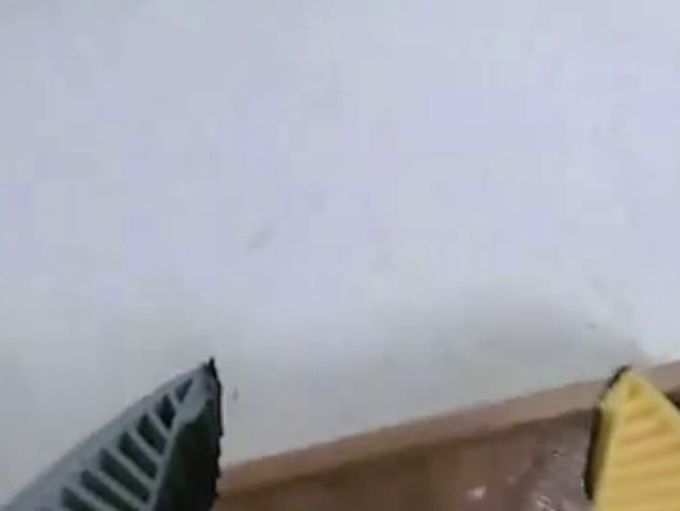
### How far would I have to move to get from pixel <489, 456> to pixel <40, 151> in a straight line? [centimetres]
roughly 13.1cm

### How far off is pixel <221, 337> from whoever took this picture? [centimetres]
roughly 20.2cm

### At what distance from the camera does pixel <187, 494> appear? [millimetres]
roughly 110mm

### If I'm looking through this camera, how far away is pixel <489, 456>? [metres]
roughly 0.197m

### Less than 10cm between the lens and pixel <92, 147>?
no

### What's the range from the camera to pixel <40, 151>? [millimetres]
roughly 211mm

